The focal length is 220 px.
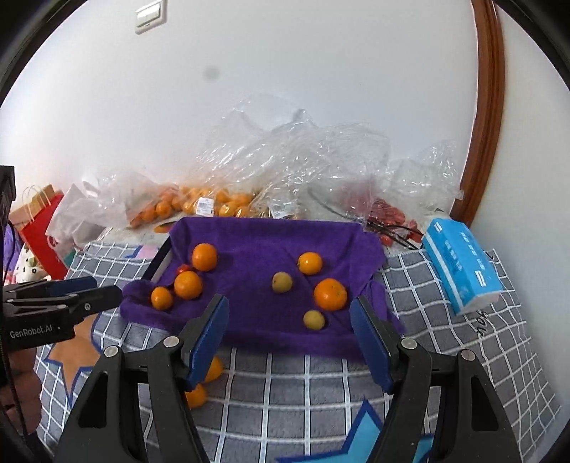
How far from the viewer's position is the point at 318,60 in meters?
0.318

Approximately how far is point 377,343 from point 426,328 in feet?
0.730

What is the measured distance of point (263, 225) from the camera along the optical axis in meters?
0.369

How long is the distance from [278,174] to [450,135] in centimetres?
43.4

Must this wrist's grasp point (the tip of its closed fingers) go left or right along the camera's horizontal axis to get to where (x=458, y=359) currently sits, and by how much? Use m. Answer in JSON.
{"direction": "right", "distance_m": 0.066}

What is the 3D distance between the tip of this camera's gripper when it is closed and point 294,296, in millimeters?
161

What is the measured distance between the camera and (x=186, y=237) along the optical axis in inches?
14.44

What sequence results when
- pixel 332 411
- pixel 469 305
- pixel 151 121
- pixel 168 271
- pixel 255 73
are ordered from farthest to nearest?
pixel 151 121 > pixel 255 73 > pixel 168 271 > pixel 469 305 > pixel 332 411

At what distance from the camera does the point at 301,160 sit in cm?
34.7

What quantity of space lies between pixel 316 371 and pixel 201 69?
0.559m

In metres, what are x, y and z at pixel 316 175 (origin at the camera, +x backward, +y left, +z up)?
(-0.347, -0.046, 0.110)

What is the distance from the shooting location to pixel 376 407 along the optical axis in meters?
0.168

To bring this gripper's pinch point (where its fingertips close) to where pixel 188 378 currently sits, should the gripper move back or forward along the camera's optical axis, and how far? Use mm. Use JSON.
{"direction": "back", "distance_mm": 71}

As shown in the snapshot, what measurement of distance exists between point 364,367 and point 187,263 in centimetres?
29.7

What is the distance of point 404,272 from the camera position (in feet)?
1.019

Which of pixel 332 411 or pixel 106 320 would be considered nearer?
pixel 332 411

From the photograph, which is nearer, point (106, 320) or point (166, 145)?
point (106, 320)

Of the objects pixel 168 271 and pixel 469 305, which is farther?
pixel 168 271

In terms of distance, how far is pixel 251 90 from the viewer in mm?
366

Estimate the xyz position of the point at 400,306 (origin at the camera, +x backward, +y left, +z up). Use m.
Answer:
(-0.270, -0.155, -0.088)

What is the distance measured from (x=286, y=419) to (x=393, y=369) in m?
0.174

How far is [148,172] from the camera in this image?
0.484 meters

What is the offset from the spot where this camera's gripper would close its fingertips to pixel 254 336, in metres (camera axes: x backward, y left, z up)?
(-0.086, 0.038, -0.062)

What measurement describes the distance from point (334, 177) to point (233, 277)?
0.706 feet

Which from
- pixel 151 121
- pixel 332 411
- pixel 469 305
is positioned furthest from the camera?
pixel 151 121

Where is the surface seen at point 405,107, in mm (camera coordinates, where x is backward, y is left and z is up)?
(-359, -252, 293)

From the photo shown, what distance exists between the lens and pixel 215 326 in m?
0.089
